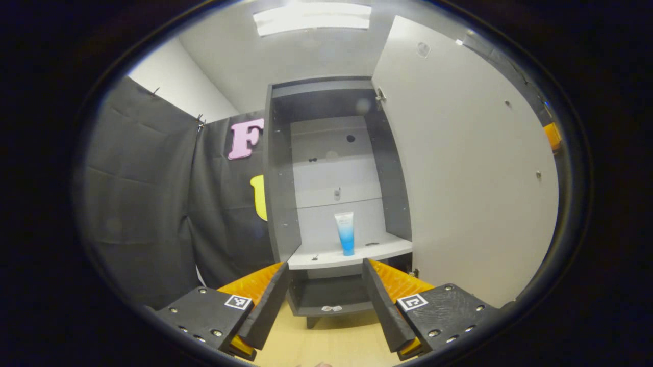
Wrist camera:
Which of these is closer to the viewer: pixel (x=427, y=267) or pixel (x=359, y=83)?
Pixel (x=427, y=267)
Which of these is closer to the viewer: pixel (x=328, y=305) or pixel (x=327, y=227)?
Pixel (x=328, y=305)
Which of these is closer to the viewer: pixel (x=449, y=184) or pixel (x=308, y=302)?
Pixel (x=449, y=184)
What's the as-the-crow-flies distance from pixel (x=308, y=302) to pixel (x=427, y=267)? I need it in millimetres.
389 mm
